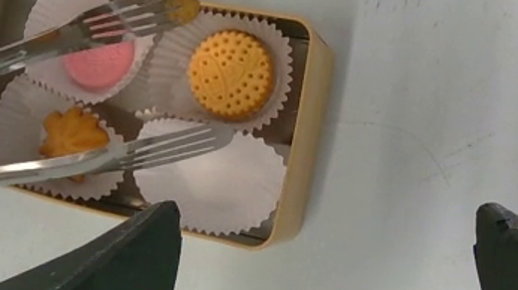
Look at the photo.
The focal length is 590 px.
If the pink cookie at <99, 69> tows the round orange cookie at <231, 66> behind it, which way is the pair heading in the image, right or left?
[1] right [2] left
2
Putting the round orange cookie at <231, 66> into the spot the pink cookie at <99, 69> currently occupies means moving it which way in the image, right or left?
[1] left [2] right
1
